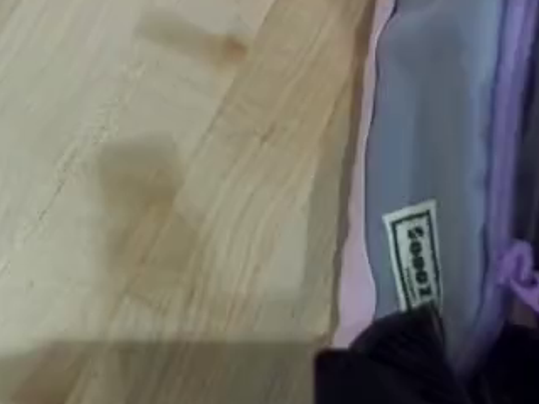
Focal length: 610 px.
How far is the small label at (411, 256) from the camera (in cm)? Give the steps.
True span: about 1.5 cm
Opposite edges: (393, 260), (438, 251)
Apparent span = sqrt((438 - 393)^2 + (260 - 251)^2) = 46 px
Distance from the camera = focal length * true span / apparent span = 610 * 1.5 / 46 = 19.9 cm
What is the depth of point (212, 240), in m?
0.25
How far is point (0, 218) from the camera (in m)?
0.24
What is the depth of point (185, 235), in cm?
24.9
